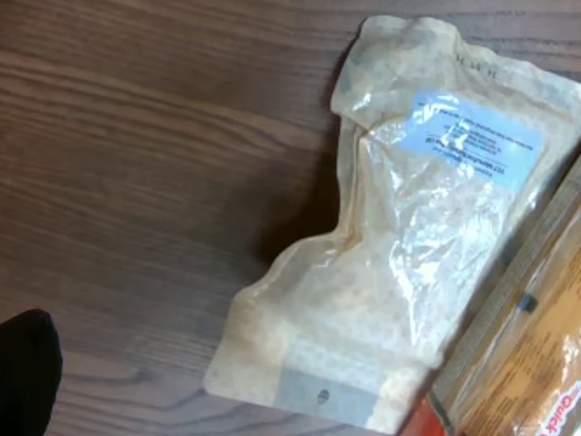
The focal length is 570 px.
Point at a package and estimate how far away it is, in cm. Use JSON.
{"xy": [463, 122], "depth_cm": 28.3}
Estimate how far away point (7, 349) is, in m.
0.082
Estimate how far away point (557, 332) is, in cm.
27.9
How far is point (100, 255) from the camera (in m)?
0.323
